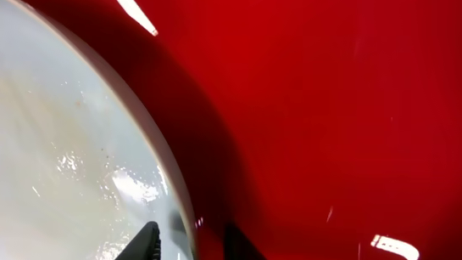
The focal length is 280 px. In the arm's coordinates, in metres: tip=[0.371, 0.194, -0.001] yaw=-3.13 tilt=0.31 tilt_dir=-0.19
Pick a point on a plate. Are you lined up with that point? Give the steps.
Plate: pixel (34, 151)
Where the gripper would land: (195, 224)
Offset right in the picture ~ -0.074 m
Offset up in the picture ~ 0.017 m
Picture right, in the arm's axes = (cos(yaw), sin(yaw)) = (cos(-3.13), sin(-3.13)) = (-1.000, -0.012)
Picture up, in the arm's axes = (-sin(yaw), cos(yaw)) = (0.012, -1.000)
Move = offset right * picture right + offset up * picture up = -0.074 * (-1.000, -0.012) + 0.017 * (0.012, -1.000) = (0.074, -0.016) m
Goal = tip + move = (0.371, 0.194) + (0.074, -0.016) = (0.445, 0.178) m
Distance to move = sqrt(0.074**2 + (-0.016)**2) = 0.076 m
Lined up (within 0.02 m)? 0.076 >= 0.02, so no
